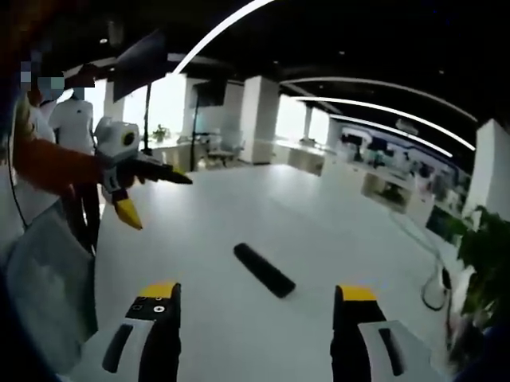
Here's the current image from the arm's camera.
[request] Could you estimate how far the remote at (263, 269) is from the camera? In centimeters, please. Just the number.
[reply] 29.3
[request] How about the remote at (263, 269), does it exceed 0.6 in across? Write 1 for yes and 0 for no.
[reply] 1
